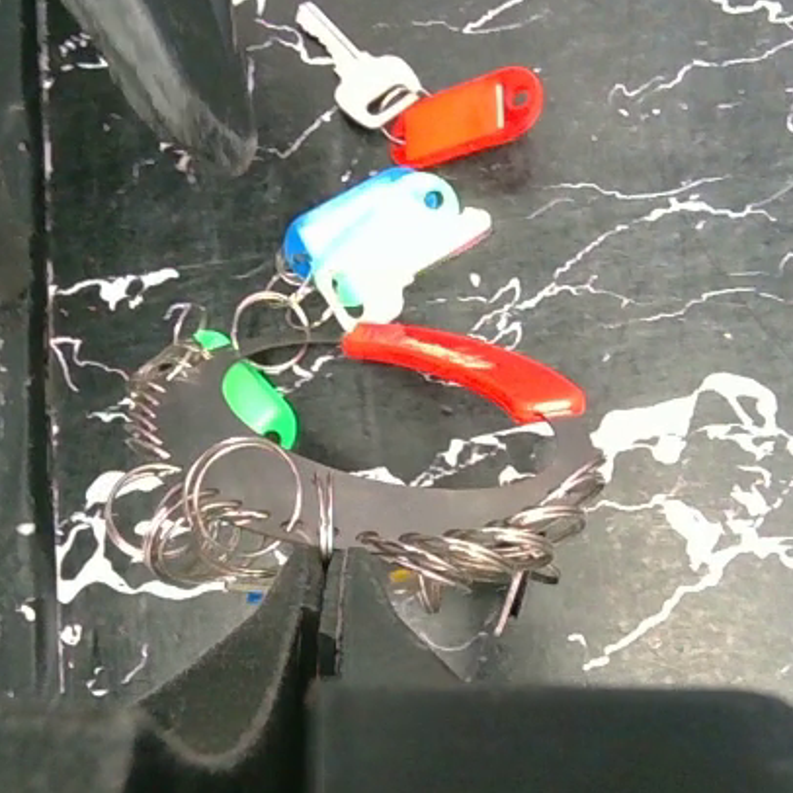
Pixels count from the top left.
<question>For someone standing opposite the camera and facing it, is the red-capped key seen at (465, 120) to their right or left of the green-capped key seen at (276, 413)?
1. left
2. right</question>
<answer>1. left</answer>
<question>Going sideways from the right border of the picture to the green-capped key seen at (276, 413), would the path cross the red-capped key seen at (465, 120)'s horizontal position?
1. yes
2. no</question>
<answer>1. yes</answer>
